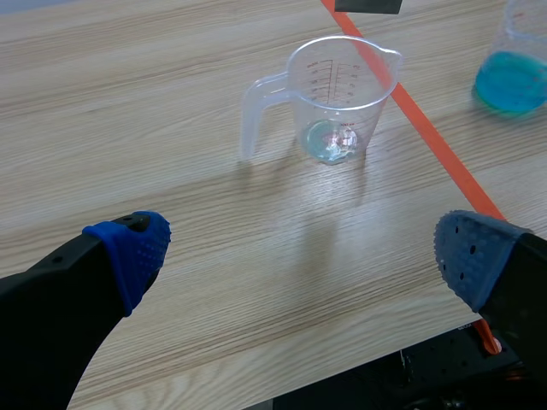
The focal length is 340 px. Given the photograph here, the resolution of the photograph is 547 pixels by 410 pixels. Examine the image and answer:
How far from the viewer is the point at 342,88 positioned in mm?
333

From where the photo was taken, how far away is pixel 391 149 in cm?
34.4

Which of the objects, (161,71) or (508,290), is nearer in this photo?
(508,290)

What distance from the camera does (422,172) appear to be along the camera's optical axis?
0.328 meters

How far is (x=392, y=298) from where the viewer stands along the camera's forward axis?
26.9 centimetres

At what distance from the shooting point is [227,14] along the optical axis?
0.477 meters

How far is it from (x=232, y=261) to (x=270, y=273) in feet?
0.114

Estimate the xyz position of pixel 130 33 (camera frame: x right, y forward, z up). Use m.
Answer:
(-0.202, 0.460, 0.246)

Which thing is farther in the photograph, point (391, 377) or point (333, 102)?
point (333, 102)

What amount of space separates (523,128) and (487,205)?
116 mm

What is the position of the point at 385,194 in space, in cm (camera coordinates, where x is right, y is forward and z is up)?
(10.3, 31.7, 1.6)

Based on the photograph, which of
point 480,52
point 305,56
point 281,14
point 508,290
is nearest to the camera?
point 508,290

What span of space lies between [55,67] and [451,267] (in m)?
0.511

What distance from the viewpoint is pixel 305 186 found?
0.325 meters

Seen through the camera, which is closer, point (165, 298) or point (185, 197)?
point (165, 298)

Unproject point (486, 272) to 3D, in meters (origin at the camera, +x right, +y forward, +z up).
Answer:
(0.054, 0.086, -0.016)

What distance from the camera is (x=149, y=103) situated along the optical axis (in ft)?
1.278

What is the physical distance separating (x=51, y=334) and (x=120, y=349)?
21.7 cm

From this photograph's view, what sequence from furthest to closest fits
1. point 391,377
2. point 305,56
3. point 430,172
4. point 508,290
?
point 430,172, point 305,56, point 391,377, point 508,290

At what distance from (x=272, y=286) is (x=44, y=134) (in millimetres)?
308

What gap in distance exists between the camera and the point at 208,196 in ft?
1.057

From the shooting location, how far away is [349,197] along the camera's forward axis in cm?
31.6

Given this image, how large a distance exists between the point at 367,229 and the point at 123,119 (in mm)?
292
